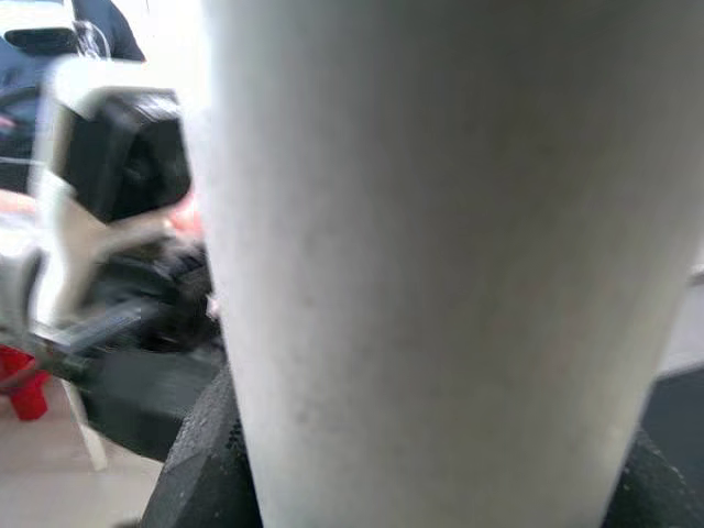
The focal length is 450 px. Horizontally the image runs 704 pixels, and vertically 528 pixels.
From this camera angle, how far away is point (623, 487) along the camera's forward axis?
0.062 meters

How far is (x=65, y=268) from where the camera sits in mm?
141

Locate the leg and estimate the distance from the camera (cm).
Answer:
[418, 265], 4.3 cm

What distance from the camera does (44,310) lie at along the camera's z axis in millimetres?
147

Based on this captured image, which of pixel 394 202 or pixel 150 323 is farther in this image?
pixel 150 323

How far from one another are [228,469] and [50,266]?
0.389ft

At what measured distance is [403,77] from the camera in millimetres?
37

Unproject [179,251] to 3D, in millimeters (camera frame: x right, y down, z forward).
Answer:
(-61, -3, 158)

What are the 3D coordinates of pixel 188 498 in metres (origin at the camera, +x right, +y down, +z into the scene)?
(-0.021, 0.031, 0.057)

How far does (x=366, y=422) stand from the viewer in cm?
5.2

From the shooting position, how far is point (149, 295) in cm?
14.3

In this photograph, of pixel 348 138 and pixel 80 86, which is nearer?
pixel 348 138

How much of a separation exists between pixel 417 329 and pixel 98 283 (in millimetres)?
134

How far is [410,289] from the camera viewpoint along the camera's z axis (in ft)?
0.146

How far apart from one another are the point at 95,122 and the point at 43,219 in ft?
0.126

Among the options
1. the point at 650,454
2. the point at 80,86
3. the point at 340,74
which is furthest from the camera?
the point at 80,86

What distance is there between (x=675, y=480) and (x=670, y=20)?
5.9 centimetres

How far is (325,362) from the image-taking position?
5.0 cm
